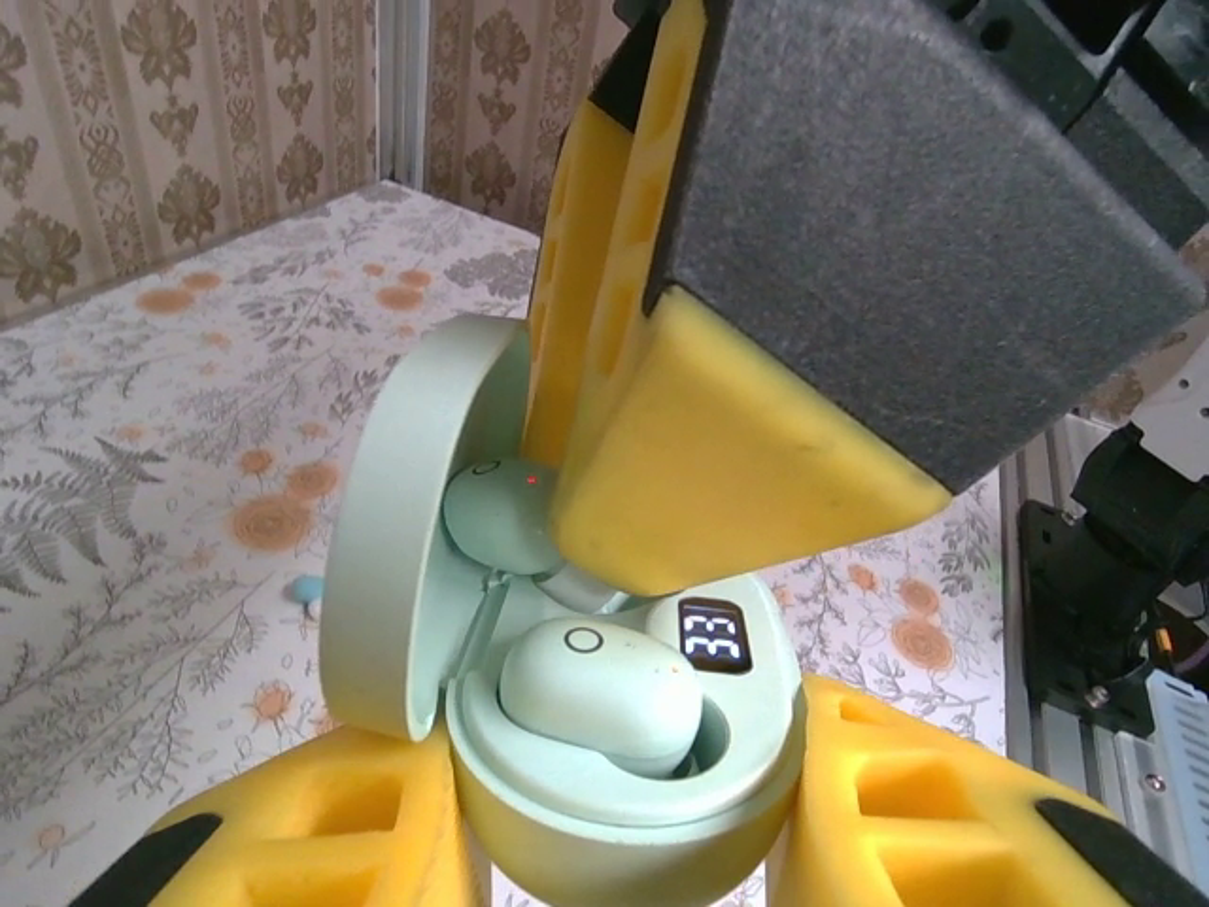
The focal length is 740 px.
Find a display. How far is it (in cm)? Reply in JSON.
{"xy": [711, 628], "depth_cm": 8.9}
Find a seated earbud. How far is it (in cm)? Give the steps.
Position in the image: (497, 501)
Opposite edges: (496, 462), (503, 570)
Size in pixels = √((503 - 496)² + (570 - 462)²) = 108 px
Physical size ≈ 1.3 cm
Depth = focal length · physical size / size in pixels = 740 · 1.3 / 108 = 8.9 cm
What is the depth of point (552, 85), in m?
0.78
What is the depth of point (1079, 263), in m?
0.07
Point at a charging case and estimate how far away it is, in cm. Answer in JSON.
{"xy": [439, 416], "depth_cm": 6.5}
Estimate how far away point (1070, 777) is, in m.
0.40
